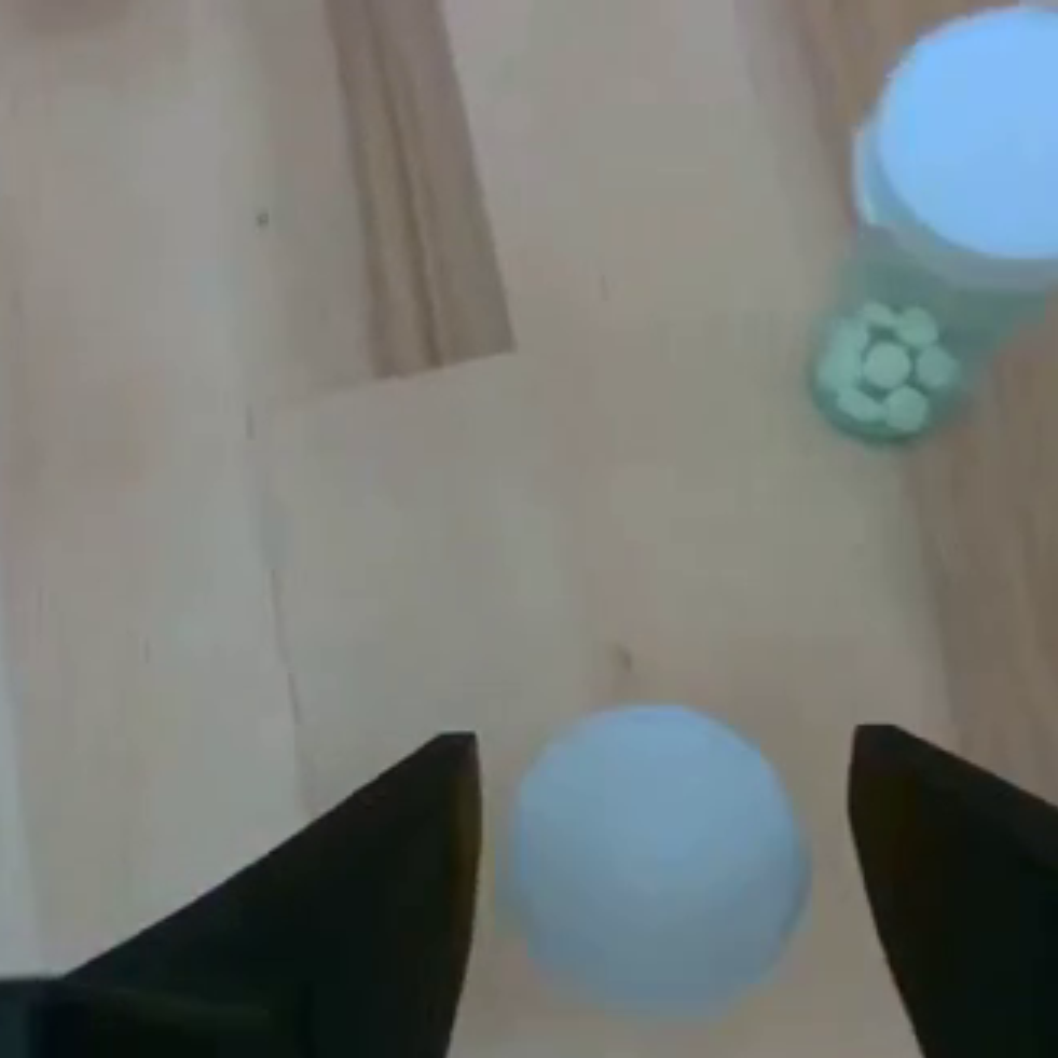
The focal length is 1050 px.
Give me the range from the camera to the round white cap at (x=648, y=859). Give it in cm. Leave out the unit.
8.9
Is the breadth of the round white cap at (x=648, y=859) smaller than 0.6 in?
no
